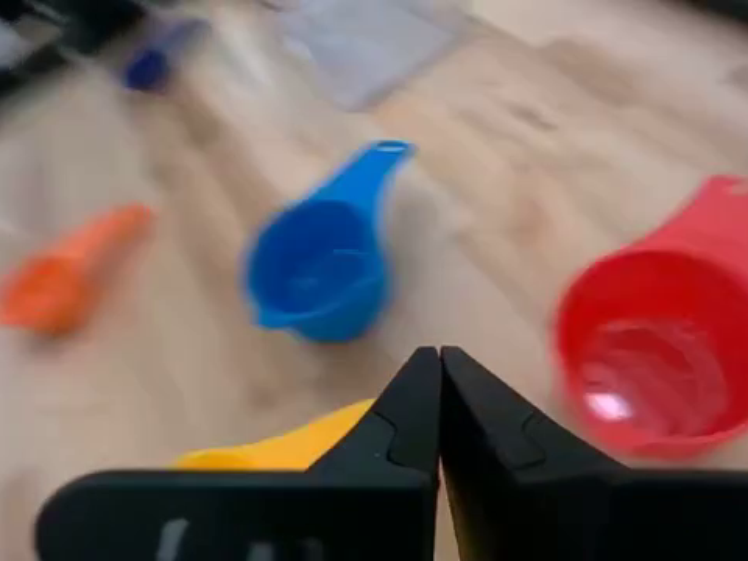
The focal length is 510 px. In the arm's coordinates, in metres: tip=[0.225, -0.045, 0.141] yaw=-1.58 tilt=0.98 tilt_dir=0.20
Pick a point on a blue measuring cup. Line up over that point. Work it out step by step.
Blue measuring cup: pixel (318, 275)
Spot straight below the gripper: (511, 503)
Gap right in the picture ≈ -0.098 m
Gap up in the picture ≈ 0.135 m
Picture right, in the arm's axes = (cos(yaw), sin(yaw)) = (cos(-1.58), sin(-1.58)) = (-0.009, -1.000)
Picture up, in the arm's axes = (-sin(yaw), cos(yaw)) = (1.000, -0.009)
Move = gap right × picture right + gap up × picture up = -0.098 × (-0.009, -1.000) + 0.135 × (1.000, -0.009) = (0.136, 0.097) m
Target = tip + move = (0.225, -0.045) + (0.136, 0.097) = (0.361, 0.052) m
Distance to move = √(0.136² + 0.097²) = 0.167 m
Lined up already (within 0.02 m)? 0.167 ≥ 0.02, so no
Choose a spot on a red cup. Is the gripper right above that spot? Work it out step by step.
Red cup: pixel (672, 351)
Spot straight below the gripper: (511, 503)
Gap right in the picture ≈ 0.083 m
Gap up in the picture ≈ 0.060 m
Picture right, in the arm's axes = (cos(yaw), sin(yaw)) = (cos(-1.58), sin(-1.58)) = (-0.009, -1.000)
Picture up, in the arm's axes = (-sin(yaw), cos(yaw)) = (1.000, -0.009)
Move = gap right × picture right + gap up × picture up = 0.083 × (-0.009, -1.000) + 0.060 × (1.000, -0.009) = (0.059, -0.084) m
Target = tip + move = (0.225, -0.045) + (0.059, -0.084) = (0.284, -0.129) m
Distance to move = √(0.059² + (-0.084)²) = 0.103 m
Lined up (within 0.02 m)? 0.103 ≥ 0.02, so no
